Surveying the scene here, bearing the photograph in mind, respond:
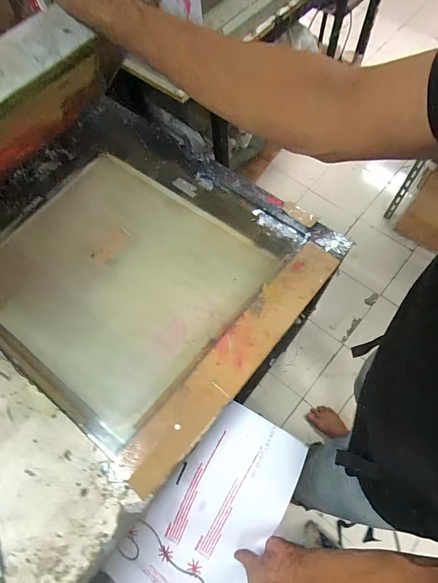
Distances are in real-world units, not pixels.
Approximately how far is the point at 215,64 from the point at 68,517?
2.022ft

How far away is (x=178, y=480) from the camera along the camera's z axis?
0.55 metres

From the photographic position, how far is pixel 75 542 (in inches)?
17.12

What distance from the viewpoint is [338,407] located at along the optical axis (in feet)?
3.95

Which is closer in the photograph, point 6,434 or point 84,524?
point 84,524

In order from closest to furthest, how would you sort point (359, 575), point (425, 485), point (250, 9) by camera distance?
1. point (359, 575)
2. point (425, 485)
3. point (250, 9)

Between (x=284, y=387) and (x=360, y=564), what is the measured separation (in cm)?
89.8

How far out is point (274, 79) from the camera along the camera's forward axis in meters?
0.34

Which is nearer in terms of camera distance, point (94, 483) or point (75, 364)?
point (94, 483)

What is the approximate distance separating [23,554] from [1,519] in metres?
0.06

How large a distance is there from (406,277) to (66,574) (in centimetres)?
152.9

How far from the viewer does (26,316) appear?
63.4 cm

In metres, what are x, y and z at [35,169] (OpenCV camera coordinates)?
(-0.389, -0.251, 0.719)

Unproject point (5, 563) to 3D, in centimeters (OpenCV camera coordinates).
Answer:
(-30.6, 39.4, 42.6)

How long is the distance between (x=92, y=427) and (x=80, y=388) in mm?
80

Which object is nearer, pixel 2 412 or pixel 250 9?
pixel 2 412

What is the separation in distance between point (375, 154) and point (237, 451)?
50.0cm

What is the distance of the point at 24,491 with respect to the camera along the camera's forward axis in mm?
466

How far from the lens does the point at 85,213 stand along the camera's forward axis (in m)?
0.69

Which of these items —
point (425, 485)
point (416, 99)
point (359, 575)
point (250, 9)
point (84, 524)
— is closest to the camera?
point (416, 99)

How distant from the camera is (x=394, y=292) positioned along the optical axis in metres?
1.40

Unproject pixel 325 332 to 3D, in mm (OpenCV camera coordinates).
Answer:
(461, 188, 1343)

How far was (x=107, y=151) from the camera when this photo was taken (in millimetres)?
775
